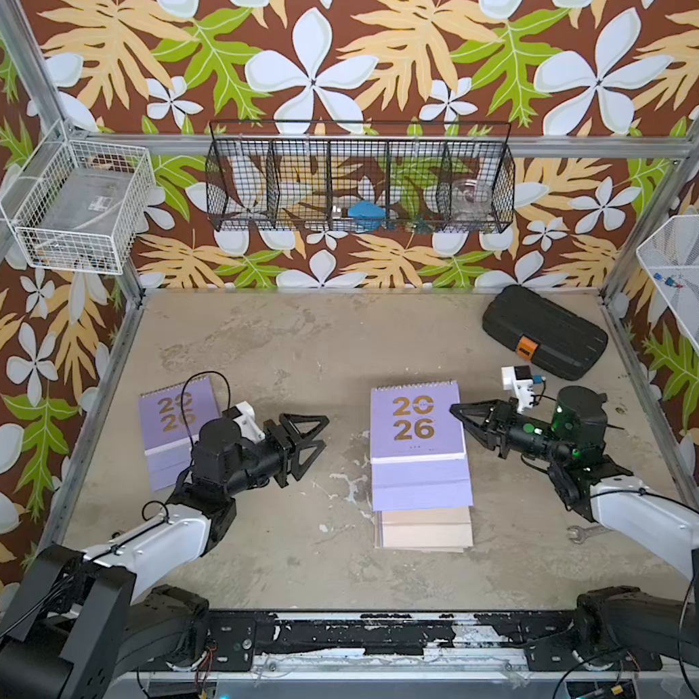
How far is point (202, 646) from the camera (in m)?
0.690
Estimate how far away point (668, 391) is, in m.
1.054
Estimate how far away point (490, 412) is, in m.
0.786
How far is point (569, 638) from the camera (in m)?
0.749
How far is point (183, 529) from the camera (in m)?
0.589
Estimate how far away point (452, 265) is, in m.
1.216
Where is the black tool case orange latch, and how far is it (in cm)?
(561, 342), 106.1 cm
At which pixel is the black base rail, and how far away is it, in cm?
(548, 641), 75.6 cm
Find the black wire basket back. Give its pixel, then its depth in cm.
(274, 176), 98.8 cm
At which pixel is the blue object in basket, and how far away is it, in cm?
(368, 217), 95.6 cm
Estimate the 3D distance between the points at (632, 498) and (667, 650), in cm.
16.0
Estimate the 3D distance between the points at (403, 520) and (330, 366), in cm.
38.1
